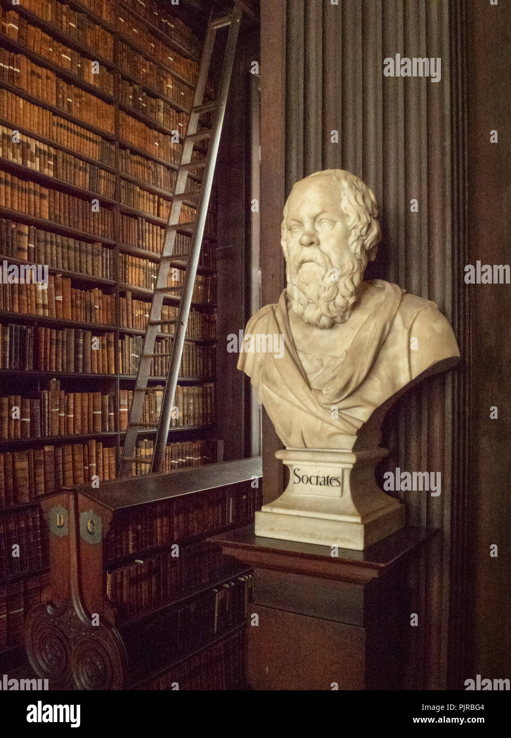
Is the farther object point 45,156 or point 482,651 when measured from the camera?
point 45,156

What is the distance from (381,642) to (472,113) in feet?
5.24

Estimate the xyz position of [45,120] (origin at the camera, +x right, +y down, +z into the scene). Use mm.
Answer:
(-1150, -1363, 3291)

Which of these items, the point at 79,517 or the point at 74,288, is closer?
the point at 79,517

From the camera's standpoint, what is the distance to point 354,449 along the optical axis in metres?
1.49

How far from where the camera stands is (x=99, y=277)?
3641 mm

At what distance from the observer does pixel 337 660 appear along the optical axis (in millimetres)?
1453

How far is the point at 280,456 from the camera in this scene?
5.13ft

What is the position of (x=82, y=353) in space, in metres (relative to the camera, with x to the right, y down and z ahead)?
(-1.02, -0.09, 3.52)

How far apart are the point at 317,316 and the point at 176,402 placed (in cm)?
288

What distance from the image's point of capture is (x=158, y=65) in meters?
4.18

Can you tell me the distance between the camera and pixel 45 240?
3.29 metres

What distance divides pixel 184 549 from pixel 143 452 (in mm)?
1208

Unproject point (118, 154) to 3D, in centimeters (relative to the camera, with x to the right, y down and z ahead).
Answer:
(-87, -136, 382)

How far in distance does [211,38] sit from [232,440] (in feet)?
9.63

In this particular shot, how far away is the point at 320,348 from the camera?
5.19 ft

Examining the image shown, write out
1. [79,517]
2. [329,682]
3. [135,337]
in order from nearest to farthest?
[329,682] → [79,517] → [135,337]

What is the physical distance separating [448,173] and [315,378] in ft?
2.39

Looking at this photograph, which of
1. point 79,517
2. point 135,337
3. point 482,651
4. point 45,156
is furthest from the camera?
point 135,337

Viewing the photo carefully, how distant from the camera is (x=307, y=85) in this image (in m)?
1.90

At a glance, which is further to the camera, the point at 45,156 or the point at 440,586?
the point at 45,156

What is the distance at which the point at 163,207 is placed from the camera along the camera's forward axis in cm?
429

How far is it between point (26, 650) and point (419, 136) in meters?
2.48
